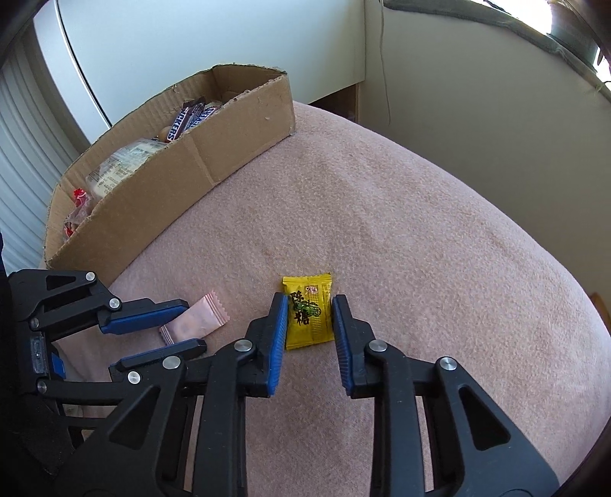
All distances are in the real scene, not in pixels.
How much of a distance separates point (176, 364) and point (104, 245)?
4.87 inches

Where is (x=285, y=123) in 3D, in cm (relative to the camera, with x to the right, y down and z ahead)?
(-1.9, -10.8, 19.6)

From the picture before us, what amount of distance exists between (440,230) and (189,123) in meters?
0.26

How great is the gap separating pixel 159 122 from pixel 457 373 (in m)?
0.36

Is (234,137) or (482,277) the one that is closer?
(482,277)

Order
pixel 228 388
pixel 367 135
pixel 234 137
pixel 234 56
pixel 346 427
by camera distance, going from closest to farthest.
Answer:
1. pixel 228 388
2. pixel 346 427
3. pixel 234 137
4. pixel 367 135
5. pixel 234 56

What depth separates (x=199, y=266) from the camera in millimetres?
148

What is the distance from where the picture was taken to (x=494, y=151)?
1.272 ft

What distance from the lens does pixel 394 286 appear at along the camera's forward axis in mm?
127

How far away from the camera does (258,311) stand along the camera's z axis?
5.06 inches

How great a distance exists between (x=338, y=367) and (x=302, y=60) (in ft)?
1.77

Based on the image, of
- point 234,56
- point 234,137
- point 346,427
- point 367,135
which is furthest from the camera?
point 234,56

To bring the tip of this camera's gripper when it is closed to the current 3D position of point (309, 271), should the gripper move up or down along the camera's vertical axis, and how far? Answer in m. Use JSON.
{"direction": "up", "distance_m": 0.019}

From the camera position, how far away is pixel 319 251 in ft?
0.47

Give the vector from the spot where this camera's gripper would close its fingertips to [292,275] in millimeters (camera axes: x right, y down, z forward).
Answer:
(-9, -16, 9)

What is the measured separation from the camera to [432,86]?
1.332 ft

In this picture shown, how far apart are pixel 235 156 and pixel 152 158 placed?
0.236 feet

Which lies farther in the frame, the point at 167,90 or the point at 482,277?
the point at 167,90

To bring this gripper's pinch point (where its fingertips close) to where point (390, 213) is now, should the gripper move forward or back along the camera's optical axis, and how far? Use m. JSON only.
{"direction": "forward", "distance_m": 0.024}

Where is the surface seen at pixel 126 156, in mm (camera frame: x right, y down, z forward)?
(-175, -82, 167)

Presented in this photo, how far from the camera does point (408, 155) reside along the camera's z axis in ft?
0.60

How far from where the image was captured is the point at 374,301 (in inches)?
4.88

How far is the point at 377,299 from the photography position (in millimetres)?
124

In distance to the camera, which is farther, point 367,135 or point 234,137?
point 367,135

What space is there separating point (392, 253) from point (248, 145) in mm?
141

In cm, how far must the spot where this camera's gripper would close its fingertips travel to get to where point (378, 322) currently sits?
4.0

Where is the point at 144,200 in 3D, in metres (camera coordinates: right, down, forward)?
(-0.114, -0.028, 0.135)
